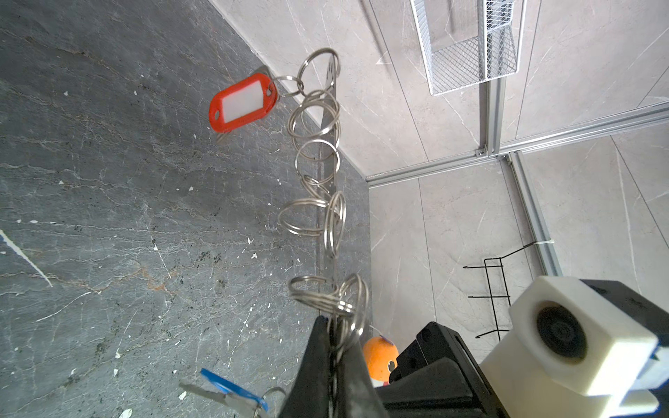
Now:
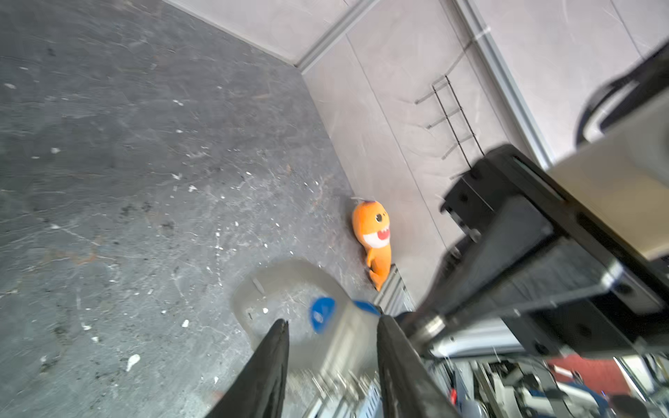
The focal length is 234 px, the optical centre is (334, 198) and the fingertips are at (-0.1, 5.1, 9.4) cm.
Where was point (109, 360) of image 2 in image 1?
[110, 403]
